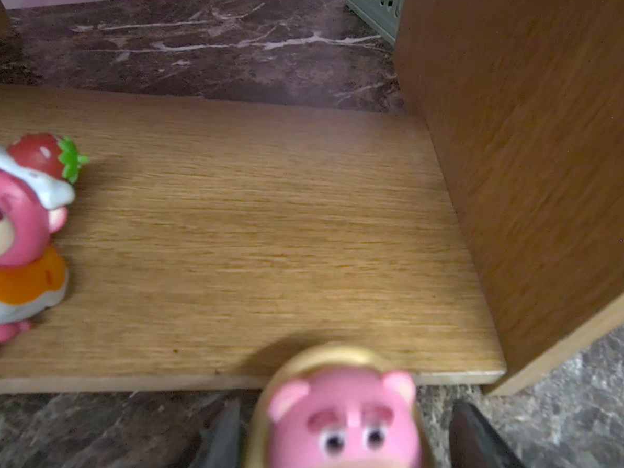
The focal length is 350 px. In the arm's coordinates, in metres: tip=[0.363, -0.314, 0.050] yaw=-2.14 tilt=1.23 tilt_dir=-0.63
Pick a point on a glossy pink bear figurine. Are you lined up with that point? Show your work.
Glossy pink bear figurine: at (344, 458)
Where the gripper would land, going straight down: (346, 420)
Gap right in the image ≈ -0.003 m
Gap up in the image ≈ -0.012 m
Image right, in the arm's axes = (cos(yaw), sin(yaw)) = (cos(-2.14), sin(-2.14)) = (-0.539, -0.842)
Image up, in the arm's axes = (-sin(yaw), cos(yaw)) = (0.842, -0.539)
Move = gap right × image right + gap up × image up = -0.003 × (-0.539, -0.842) + (-0.012) × (0.842, -0.539) = (-0.008, 0.009) m
Goal = tip + move = (0.363, -0.314) + (-0.008, 0.009) = (0.355, -0.305) m
Distance to move = √((-0.008)² + 0.009²) = 0.012 m
Lined up (within 0.02 m)? 0.012 < 0.02, so yes
